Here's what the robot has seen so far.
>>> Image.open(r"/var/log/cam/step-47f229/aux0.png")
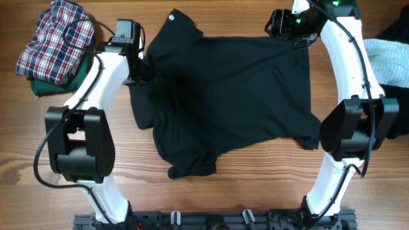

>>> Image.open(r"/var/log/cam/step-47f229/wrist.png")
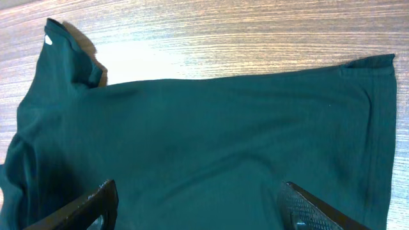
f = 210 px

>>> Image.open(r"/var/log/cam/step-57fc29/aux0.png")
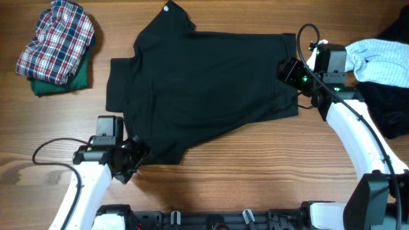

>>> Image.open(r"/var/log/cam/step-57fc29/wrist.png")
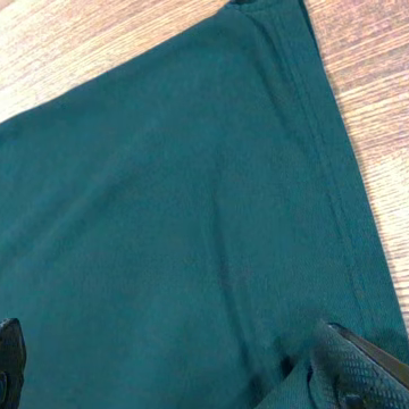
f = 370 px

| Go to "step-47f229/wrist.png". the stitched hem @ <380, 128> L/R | Right. |
